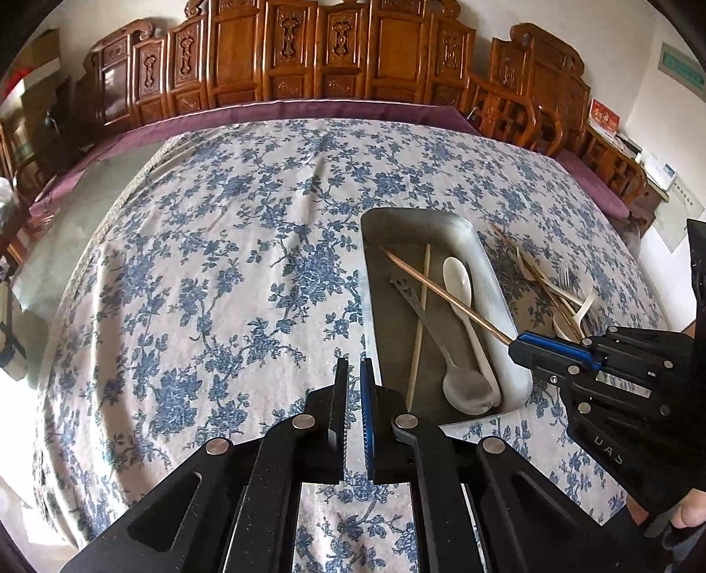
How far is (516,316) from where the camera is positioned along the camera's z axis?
10.82 inches

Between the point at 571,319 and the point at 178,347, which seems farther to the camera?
the point at 571,319

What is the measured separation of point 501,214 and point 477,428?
0.33 m

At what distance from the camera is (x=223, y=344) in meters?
0.23

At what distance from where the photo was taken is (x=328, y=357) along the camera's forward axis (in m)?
0.24

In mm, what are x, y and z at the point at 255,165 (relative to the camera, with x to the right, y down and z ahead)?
(-163, -204, 416)

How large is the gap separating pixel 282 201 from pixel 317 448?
340 mm

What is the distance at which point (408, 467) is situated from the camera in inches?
2.52

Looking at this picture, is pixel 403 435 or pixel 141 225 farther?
pixel 141 225

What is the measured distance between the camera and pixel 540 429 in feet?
0.65

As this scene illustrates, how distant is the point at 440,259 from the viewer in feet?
1.01

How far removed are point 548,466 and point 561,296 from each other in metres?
0.22

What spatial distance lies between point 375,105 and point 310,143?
2.237 ft

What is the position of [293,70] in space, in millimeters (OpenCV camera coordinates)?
(-254, -931, 914)

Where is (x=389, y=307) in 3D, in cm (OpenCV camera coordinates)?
(3.6, 2.0, 26.9)

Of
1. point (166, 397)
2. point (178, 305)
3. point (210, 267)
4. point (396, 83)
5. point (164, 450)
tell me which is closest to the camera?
point (164, 450)

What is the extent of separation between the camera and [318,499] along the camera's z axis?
0.16 m

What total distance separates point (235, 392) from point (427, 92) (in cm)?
132.9

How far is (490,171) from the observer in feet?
1.56

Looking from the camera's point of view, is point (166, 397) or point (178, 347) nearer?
point (166, 397)

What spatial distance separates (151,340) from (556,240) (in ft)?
1.90

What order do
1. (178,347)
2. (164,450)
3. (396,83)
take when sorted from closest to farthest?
(164,450)
(178,347)
(396,83)

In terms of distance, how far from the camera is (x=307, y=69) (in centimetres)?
91.7
